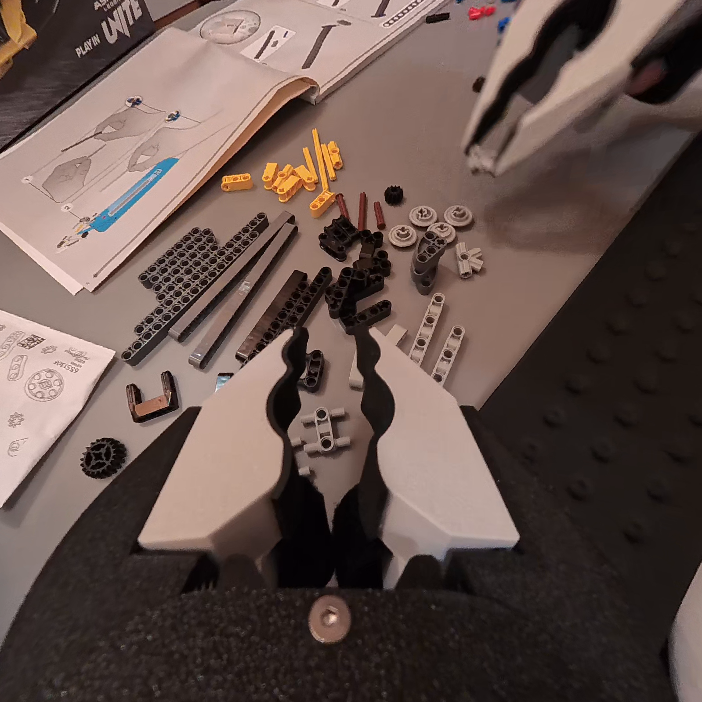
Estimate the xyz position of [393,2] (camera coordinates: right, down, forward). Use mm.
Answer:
(42, -359, 394)

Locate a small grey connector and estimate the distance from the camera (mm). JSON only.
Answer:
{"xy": [323, 430], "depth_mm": 180}

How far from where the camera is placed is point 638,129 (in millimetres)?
292

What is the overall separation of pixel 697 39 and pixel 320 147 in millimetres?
216

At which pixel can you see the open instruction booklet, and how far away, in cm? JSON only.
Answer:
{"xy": [134, 152], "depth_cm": 29.8}

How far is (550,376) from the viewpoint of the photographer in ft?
0.585

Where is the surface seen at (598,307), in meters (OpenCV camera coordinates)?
(0.131, -0.022, 0.197)

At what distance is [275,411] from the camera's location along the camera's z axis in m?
0.095

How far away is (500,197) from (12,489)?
342 mm

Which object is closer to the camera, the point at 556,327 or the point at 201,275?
the point at 556,327

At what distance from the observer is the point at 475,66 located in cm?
34.1

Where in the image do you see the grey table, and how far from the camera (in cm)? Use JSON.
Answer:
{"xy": [371, 134], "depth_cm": 30.3}

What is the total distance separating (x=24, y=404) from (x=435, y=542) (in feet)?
0.756

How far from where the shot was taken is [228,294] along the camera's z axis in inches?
9.11

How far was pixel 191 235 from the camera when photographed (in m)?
0.248

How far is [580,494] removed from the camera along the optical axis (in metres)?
0.151

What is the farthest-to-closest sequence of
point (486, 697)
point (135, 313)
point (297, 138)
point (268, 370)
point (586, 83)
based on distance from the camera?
point (297, 138)
point (135, 313)
point (586, 83)
point (268, 370)
point (486, 697)

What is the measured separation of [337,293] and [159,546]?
0.161 m

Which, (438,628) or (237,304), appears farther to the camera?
(237,304)

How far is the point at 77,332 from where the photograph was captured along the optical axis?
0.722ft
